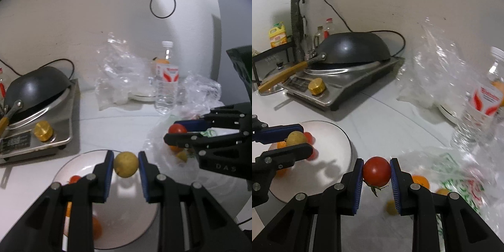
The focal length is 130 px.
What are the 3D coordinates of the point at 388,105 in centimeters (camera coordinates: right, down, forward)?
(2.9, -5.6, 36.0)

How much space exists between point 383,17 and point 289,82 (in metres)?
0.489

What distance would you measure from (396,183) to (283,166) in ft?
0.317

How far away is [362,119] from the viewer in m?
0.312

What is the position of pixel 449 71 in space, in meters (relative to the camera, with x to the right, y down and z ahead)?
(0.139, -0.105, 0.207)

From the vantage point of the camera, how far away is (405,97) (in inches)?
15.05

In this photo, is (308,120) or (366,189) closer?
(366,189)

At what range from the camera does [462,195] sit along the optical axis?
16.5cm

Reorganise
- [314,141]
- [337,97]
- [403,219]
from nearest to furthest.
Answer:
[403,219] → [314,141] → [337,97]

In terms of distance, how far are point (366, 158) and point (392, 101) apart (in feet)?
0.676

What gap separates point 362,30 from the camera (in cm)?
53.7

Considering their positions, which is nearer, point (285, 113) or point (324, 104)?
point (324, 104)

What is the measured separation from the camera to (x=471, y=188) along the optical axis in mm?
161

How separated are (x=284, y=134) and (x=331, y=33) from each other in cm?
63.7

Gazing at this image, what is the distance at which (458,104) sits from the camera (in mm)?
268

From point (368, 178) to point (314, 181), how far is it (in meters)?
0.135

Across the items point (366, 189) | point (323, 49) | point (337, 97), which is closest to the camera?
point (366, 189)

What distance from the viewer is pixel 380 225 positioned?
0.144 meters

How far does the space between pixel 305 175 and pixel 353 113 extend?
195 mm

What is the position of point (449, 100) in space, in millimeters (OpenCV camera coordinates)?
(173, -61, 275)

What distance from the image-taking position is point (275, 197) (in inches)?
5.86

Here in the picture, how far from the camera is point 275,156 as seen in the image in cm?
8.6
